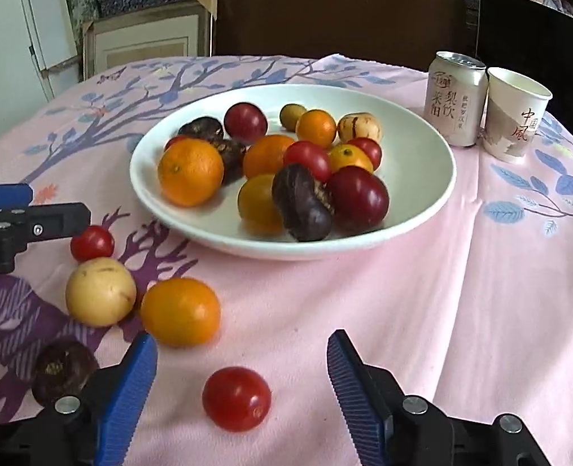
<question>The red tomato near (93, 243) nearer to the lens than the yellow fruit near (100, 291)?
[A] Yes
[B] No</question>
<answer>[B] No</answer>
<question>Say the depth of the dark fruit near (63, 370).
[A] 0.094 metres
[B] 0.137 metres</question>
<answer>[B] 0.137 metres</answer>
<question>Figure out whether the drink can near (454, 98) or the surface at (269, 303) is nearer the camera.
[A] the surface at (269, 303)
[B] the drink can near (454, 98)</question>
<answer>[A] the surface at (269, 303)</answer>
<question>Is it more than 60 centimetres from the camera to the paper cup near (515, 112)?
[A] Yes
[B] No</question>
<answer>[B] No</answer>
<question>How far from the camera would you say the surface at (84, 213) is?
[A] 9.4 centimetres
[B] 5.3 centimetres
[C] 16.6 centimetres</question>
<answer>[C] 16.6 centimetres</answer>
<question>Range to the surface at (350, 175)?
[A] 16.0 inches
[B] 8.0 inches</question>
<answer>[B] 8.0 inches</answer>
